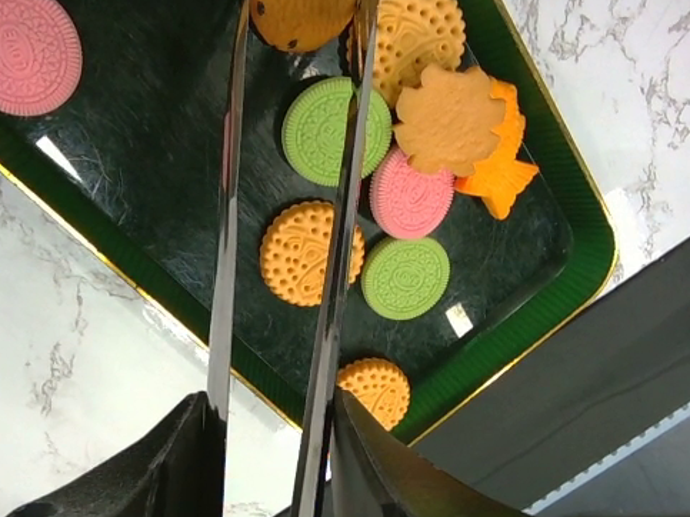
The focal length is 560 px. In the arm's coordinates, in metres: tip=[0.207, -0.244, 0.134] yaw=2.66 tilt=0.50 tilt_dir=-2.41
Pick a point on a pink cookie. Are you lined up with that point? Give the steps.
Pink cookie: pixel (12, 36)
Where the gripper would land: (220, 269)
Gap right in the image ≈ -0.071 m
Gap up in the image ≈ 0.095 m
Image right, in the arm's axes = (cos(yaw), sin(yaw)) = (cos(2.66), sin(2.66)) = (-0.886, 0.463)
Image up, in the arm's axes = (-sin(yaw), cos(yaw)) = (-0.463, -0.886)
Move = gap right × image right + gap up × image up = -0.071 × (-0.886, 0.463) + 0.095 × (-0.463, -0.886) = (0.019, -0.117) m
Goal = tip + move = (0.207, -0.244) + (0.019, -0.117) = (0.226, -0.361) m
Length of the move = √(0.019² + (-0.117)²) = 0.119 m
Lined up (within 0.02 m)? 0.119 ≥ 0.02, so no
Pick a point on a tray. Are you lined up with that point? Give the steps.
Tray: pixel (136, 137)
Where the gripper would land: (220, 269)
Gap right in the image ≈ -0.032 m
Gap up in the image ≈ 0.059 m
Image right, in the arm's axes = (cos(yaw), sin(yaw)) = (cos(2.66), sin(2.66)) = (-0.886, 0.463)
Image up, in the arm's axes = (-sin(yaw), cos(yaw)) = (-0.463, -0.886)
Move = gap right × image right + gap up × image up = -0.032 × (-0.886, 0.463) + 0.059 × (-0.463, -0.886) = (0.001, -0.067) m
Goal = tip + move = (0.207, -0.244) + (0.001, -0.067) = (0.208, -0.311) m
Length of the move = √(0.001² + (-0.067)²) = 0.067 m
Lined up (within 0.02 m)? 0.067 ≥ 0.02, so no
